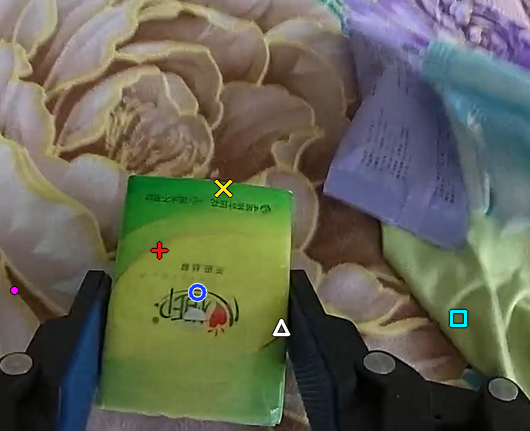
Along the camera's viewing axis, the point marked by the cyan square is 14.4 centimetres out.
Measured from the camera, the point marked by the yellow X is 11.6 centimetres away.
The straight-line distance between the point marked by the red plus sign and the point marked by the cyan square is 10.7 centimetres.
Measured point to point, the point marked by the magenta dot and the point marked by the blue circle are 6.2 centimetres apart.
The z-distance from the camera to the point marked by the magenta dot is 11.8 centimetres.
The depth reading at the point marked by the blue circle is 10.5 centimetres.
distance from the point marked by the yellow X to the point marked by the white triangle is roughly 4.0 centimetres
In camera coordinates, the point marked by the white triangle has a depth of 10.7 centimetres.
